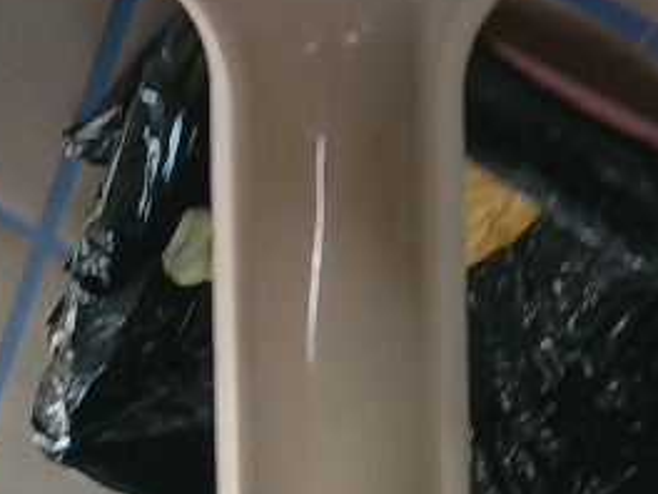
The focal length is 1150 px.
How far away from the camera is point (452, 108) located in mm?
147

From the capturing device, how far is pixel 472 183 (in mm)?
481

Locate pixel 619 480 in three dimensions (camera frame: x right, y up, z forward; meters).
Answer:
(0.130, -0.105, 0.520)

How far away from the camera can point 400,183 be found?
0.146 meters

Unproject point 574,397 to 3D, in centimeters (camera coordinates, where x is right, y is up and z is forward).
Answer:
(10.8, -6.7, 51.5)

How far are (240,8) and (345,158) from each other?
23mm

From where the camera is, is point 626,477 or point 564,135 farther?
point 626,477

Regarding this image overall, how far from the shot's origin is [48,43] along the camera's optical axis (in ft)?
1.736

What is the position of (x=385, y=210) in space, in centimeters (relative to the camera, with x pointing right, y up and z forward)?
(0.7, 0.4, 14.6)

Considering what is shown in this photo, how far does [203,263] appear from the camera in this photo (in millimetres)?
520

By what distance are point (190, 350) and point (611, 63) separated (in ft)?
0.751

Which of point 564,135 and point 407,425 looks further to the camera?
point 564,135

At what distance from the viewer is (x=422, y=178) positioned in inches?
5.71

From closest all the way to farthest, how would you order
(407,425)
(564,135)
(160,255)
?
(407,425) < (564,135) < (160,255)

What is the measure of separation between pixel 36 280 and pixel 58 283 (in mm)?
13

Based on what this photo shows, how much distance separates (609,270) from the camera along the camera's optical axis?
48.6 cm

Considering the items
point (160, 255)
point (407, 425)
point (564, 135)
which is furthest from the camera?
point (160, 255)

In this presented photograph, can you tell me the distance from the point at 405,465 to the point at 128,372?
1.382 ft

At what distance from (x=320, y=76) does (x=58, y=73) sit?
409 mm

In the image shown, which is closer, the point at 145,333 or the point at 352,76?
the point at 352,76

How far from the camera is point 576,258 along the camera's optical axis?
488 mm

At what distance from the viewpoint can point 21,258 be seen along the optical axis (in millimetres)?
593
